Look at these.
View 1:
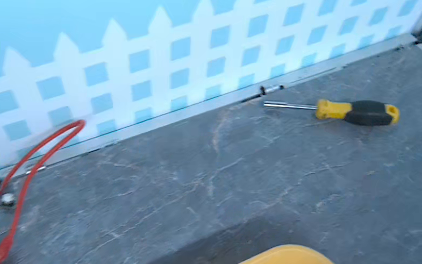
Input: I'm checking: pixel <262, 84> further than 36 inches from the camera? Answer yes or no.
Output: no
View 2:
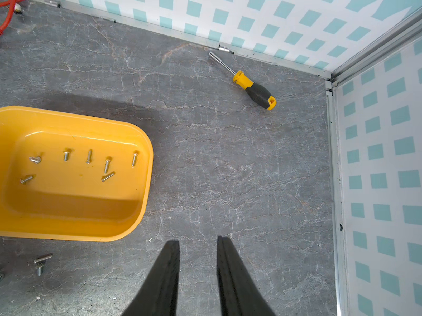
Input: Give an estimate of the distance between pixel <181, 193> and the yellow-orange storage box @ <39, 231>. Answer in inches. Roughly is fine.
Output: 8 inches
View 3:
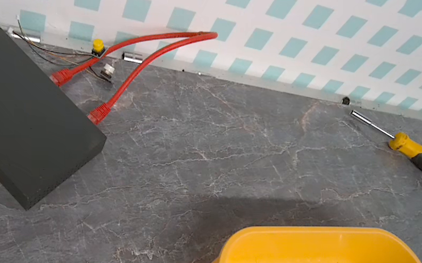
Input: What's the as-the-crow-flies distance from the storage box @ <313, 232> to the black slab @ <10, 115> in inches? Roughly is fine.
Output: 12 inches
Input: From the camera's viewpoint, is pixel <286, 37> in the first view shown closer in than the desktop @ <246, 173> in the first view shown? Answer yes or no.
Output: no
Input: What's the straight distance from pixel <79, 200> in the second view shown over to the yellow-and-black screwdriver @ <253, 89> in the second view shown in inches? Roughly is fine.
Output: 16 inches
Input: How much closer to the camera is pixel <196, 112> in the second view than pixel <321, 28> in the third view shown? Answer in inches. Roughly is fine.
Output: 7 inches
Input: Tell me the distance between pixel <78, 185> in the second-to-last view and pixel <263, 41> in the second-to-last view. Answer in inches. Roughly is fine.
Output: 20 inches
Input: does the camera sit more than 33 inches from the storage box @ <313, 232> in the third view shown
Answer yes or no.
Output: no
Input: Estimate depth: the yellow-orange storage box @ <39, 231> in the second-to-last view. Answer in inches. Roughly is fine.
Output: 9 inches
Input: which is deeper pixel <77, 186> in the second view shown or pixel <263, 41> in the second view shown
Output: pixel <263, 41> in the second view shown
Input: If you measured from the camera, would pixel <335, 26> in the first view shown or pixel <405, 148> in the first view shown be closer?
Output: pixel <405, 148> in the first view shown
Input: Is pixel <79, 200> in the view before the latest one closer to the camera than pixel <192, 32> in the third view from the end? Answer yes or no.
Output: yes
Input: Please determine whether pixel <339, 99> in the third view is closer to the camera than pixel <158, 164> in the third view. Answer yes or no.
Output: no
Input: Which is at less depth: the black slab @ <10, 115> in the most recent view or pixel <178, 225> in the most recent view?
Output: the black slab @ <10, 115> in the most recent view
